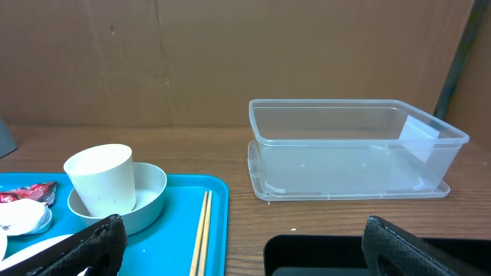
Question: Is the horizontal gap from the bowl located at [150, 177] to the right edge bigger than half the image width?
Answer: Yes

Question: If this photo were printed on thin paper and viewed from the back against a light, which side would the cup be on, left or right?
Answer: Right

